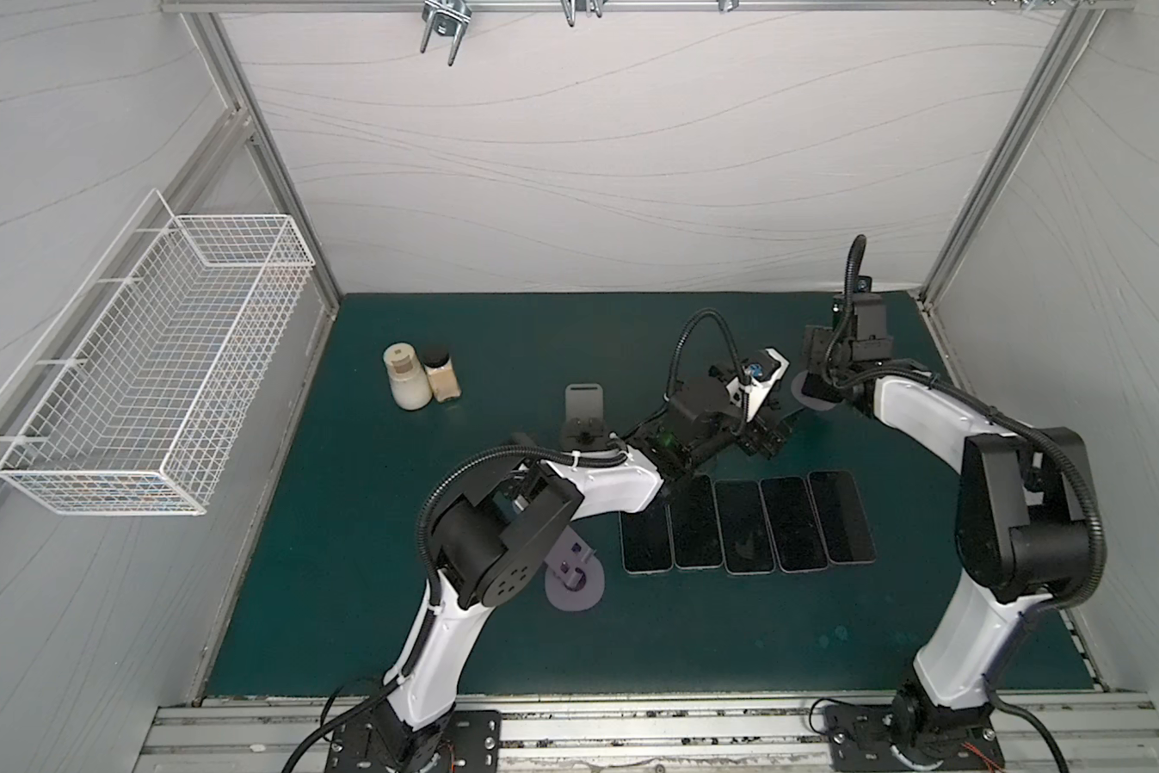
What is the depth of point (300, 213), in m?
1.10
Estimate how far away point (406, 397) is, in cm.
105.2
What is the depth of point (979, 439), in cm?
53.3
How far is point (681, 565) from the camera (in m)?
0.90
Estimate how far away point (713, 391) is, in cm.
74.6
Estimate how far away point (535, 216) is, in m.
1.13
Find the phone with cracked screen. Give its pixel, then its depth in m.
(789, 505), 0.946 m
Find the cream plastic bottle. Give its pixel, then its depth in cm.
(411, 389), 105.1 cm
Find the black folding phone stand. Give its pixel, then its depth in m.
(689, 406), 0.721 m
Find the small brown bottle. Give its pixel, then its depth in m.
(439, 366), 1.013 m
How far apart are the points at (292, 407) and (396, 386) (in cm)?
22.5
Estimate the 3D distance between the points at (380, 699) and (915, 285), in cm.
118.7
